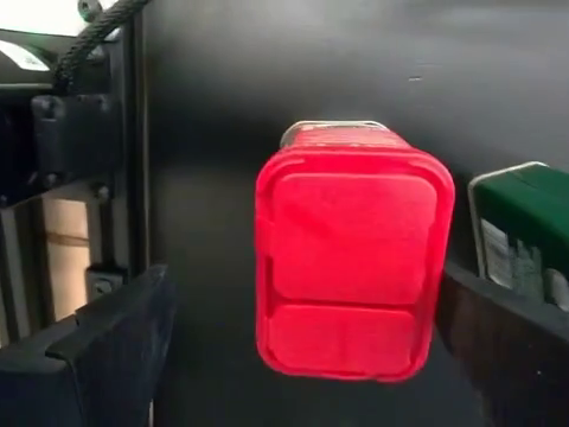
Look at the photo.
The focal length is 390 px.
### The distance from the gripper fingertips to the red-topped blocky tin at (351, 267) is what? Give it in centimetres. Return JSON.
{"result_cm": 2.3}

